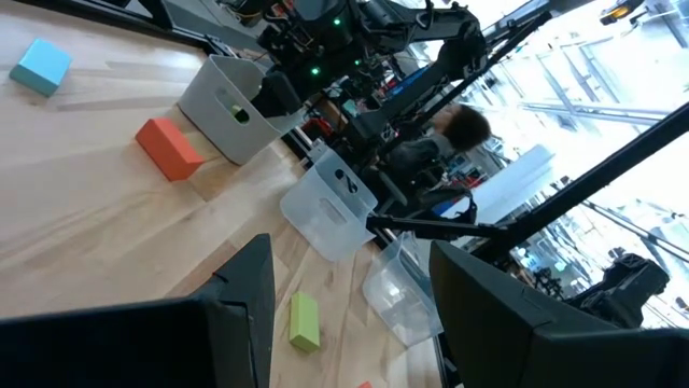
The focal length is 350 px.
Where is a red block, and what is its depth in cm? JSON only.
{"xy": [162, 139], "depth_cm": 35.4}
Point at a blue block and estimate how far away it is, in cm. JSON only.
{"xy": [39, 70], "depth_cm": 29.3}
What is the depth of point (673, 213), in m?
3.153
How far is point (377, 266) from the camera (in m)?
0.595
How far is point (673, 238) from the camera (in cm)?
319.0
